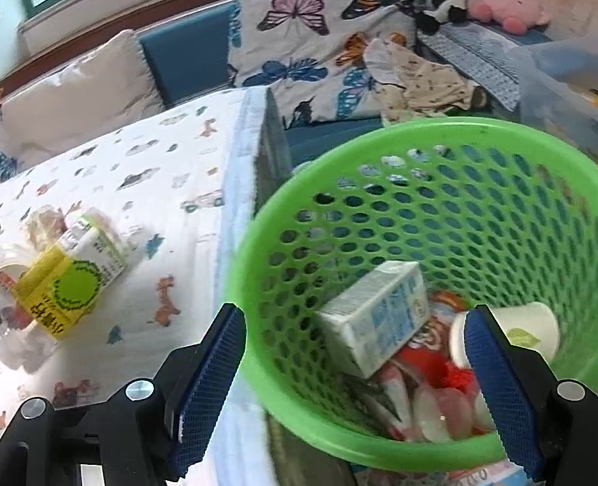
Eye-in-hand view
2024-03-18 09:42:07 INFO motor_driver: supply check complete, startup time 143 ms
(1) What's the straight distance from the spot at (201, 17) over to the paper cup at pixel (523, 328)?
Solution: roughly 1.242 metres
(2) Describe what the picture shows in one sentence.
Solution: A gripper is positioned over a basket of discarded packaging beside a table with a patterned cloth, with cushions in the background.
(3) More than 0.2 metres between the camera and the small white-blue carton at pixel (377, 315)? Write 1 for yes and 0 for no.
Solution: 1
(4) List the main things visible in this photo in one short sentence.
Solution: A green basket holding a carton, a cup and wrappers, a cloth-covered table with some packaging on it, cushions, and black gripper fingers are visible.
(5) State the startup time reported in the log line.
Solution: 143 ms
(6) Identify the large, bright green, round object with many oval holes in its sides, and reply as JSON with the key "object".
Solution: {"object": "plastic basket"}
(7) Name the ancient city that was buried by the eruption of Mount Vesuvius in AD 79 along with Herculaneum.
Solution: Pompeii
